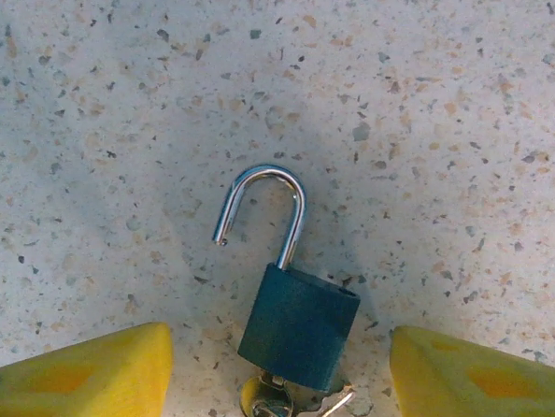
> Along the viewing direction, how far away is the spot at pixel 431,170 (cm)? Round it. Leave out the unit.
9
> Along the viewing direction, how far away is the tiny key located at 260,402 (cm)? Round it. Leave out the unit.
9
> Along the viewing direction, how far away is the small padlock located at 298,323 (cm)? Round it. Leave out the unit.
9
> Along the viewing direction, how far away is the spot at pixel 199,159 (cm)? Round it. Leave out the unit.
10
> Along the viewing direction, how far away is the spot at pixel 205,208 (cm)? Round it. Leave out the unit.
10
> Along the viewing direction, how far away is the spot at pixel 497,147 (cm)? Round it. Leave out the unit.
9
